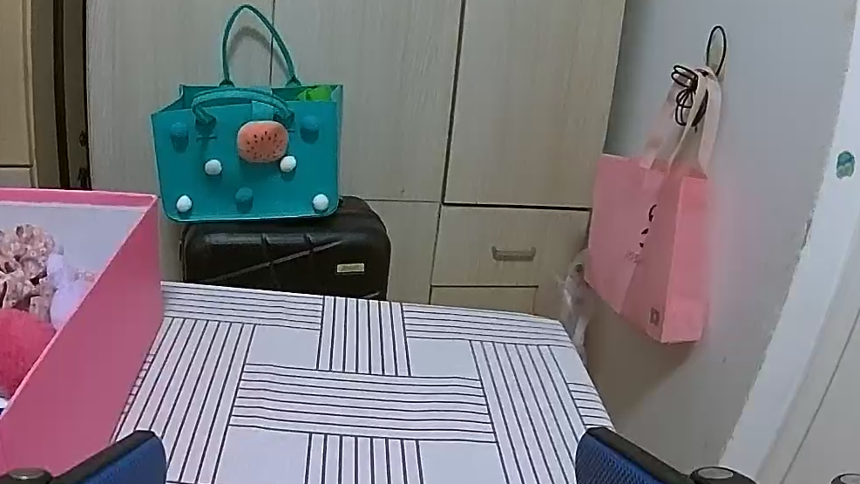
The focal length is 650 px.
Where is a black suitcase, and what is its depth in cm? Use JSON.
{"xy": [286, 253], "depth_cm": 103.0}
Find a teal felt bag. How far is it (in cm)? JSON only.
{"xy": [243, 151], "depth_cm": 95.0}
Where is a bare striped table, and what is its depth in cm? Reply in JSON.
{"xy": [362, 399], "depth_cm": 44.7}
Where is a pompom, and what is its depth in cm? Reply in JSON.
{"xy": [12, 347], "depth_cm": 36.2}
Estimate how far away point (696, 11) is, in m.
0.93
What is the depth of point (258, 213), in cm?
103.6
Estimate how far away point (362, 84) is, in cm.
114.3
